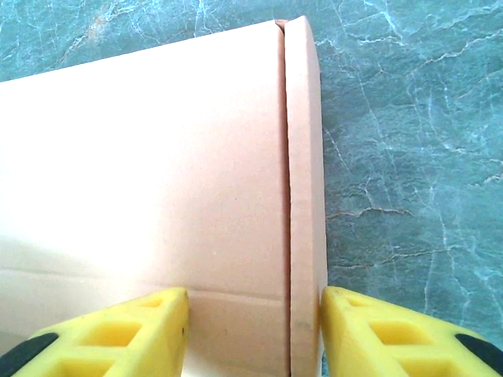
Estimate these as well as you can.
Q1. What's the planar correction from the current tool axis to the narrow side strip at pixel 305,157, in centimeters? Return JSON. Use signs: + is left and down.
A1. {"left_cm": -1.3, "down_cm": -4.4}

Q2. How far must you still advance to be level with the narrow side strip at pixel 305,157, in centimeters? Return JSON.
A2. {"answer_cm": 0.8}

